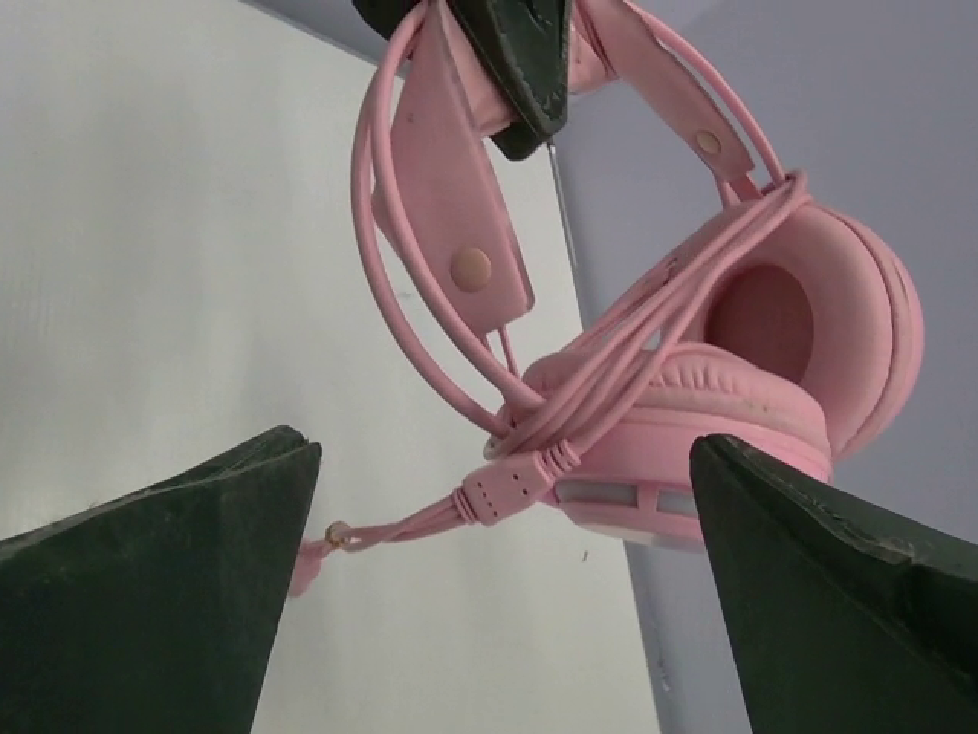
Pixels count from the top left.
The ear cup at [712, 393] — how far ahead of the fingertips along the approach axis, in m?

Approx. 0.028 m.

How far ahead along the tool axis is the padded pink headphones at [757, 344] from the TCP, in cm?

Estimated 7.8 cm.

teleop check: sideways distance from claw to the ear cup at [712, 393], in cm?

Approximately 5.8 cm to the right.

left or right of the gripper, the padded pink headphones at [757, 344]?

Easy: right.

